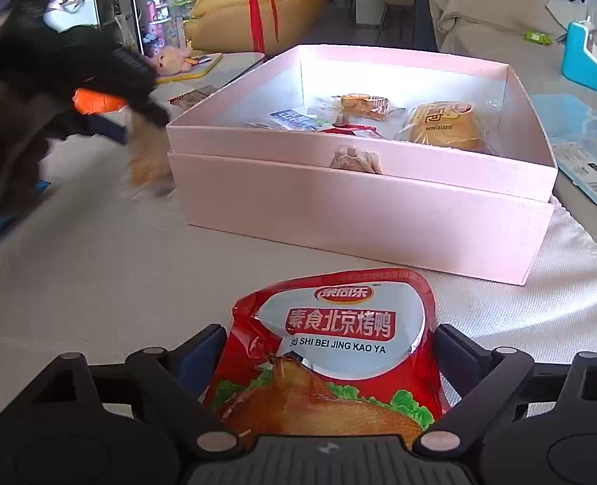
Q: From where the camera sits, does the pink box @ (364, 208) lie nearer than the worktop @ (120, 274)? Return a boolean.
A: True
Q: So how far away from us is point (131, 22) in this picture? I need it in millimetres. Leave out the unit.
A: 2326
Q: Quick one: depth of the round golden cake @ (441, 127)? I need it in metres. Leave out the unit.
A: 0.241
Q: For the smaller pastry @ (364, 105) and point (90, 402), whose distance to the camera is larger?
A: smaller pastry @ (364, 105)
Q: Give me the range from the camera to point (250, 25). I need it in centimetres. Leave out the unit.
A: 158.4
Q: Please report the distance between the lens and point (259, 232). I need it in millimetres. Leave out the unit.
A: 212
